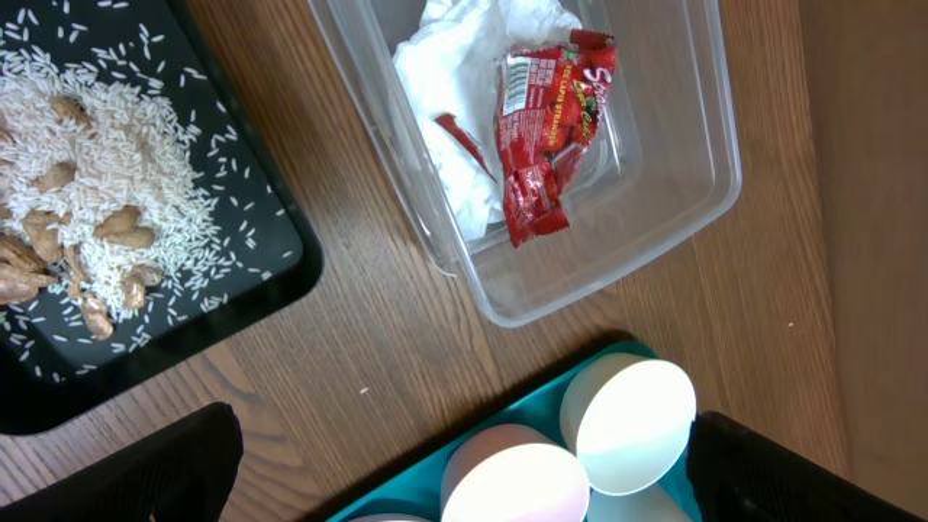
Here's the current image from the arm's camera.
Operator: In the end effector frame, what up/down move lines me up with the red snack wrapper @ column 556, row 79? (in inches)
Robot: Up by 1.9 inches
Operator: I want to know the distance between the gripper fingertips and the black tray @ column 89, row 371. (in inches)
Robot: Approx. 11.3 inches
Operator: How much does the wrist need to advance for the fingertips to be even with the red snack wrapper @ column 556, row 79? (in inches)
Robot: Approx. 8.7 inches
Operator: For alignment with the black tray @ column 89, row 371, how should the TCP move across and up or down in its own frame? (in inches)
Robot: Left by 8.8 inches, down by 4.2 inches
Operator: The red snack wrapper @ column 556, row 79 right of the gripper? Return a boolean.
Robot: True
